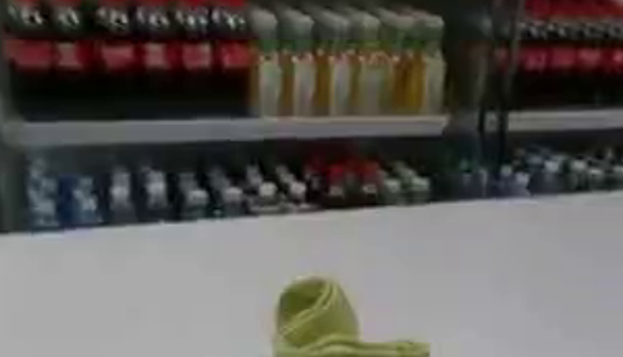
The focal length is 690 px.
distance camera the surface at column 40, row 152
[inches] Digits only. 59.5
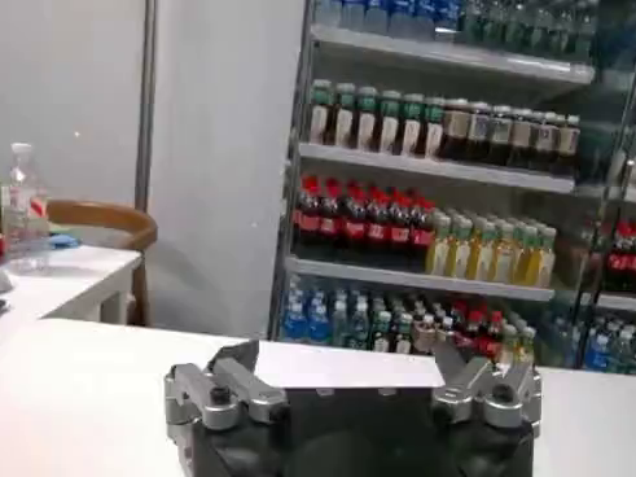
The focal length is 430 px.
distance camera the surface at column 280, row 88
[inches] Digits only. 70.7
